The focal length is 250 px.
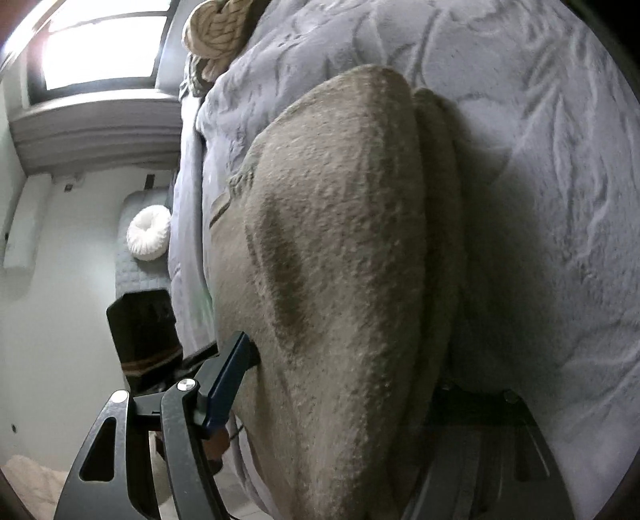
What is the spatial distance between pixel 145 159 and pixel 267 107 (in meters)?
2.35

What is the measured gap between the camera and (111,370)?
1.11m

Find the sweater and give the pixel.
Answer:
(340, 260)

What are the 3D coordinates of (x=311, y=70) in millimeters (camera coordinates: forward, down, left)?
(90, -98, 1)

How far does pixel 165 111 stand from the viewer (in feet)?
4.22

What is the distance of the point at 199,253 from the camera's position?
50.3cm

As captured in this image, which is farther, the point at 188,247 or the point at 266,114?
the point at 188,247

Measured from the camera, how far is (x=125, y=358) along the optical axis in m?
0.16

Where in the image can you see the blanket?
(561, 179)

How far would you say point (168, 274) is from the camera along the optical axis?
1.42m

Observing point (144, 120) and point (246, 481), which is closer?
point (246, 481)

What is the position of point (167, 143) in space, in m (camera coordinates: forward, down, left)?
(1.632, -1.110, 1.253)

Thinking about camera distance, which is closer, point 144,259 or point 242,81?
point 242,81

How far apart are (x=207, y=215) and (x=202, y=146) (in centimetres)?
28.9

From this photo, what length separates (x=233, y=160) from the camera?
0.22 m

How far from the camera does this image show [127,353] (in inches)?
6.41

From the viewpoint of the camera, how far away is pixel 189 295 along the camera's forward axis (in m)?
0.56

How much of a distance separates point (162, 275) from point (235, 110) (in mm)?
1533

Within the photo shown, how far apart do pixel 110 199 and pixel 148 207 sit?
0.64 m
